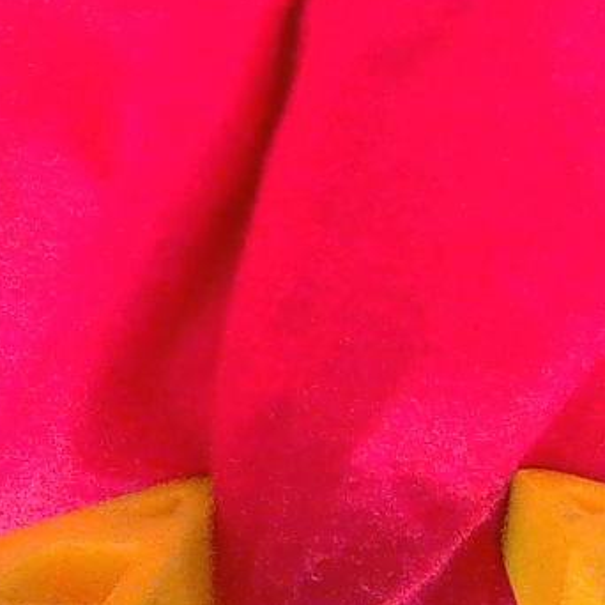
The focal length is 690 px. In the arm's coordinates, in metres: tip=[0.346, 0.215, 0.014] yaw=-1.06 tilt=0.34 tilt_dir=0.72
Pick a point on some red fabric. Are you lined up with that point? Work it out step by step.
Red fabric: pixel (223, 140)
Going straight down, the gripper lands at: (378, 500)
Gap right in the image ≈ -0.017 m
Gap up in the image ≈ 0.047 m
Image right, in the arm's axes = (cos(yaw), sin(yaw)) = (cos(-1.06), sin(-1.06)) = (0.489, -0.872)
Image up, in the arm's axes = (-sin(yaw), cos(yaw)) = (0.872, 0.489)
Move = gap right * image right + gap up * image up = -0.017 * (0.489, -0.872) + 0.047 * (0.872, 0.489) = (0.033, 0.038) m
Goal = tip + move = (0.346, 0.215) + (0.033, 0.038) = (0.379, 0.253) m
Distance to move = sqrt(0.033^2 + 0.038^2) = 0.050 m
Lined up (within 0.02 m)? 0.050 >= 0.02, so no
